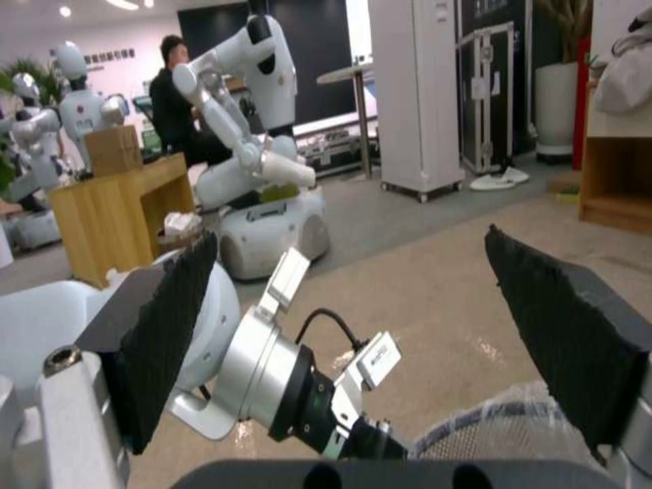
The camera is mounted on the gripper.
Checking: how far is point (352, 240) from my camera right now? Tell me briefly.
About 1.76 m from the camera.

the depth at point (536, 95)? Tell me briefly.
About 2.24 m.

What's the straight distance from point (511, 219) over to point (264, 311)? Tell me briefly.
Roughly 1.60 m in a straight line.

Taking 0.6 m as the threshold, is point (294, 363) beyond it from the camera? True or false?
false

